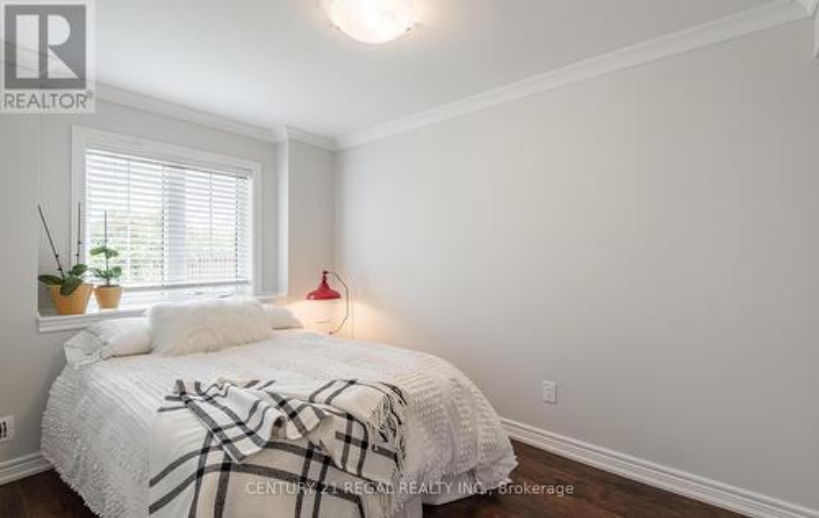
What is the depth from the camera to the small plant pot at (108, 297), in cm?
257.4
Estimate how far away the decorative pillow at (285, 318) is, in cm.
295.7
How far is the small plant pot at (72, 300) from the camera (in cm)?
241.3
